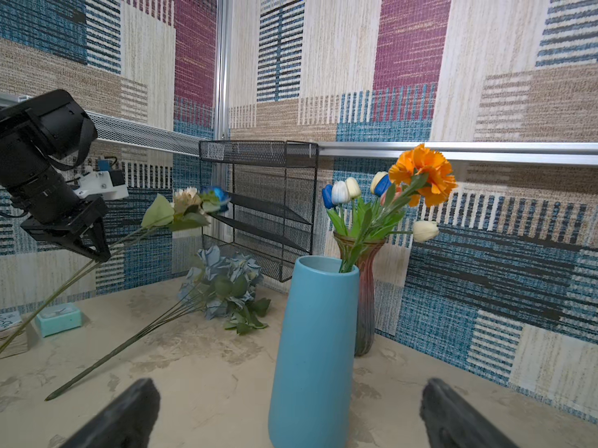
**If a divider were set up midway between the blue vase @ (313, 370) and the orange flower @ (417, 161), which compartment would the orange flower @ (417, 161) end up in, from the camera's view: left or right?**
right

**For the shortest reach from an image edge to the orange flower @ (417, 161), should the arm enter from the left or right edge?**
right

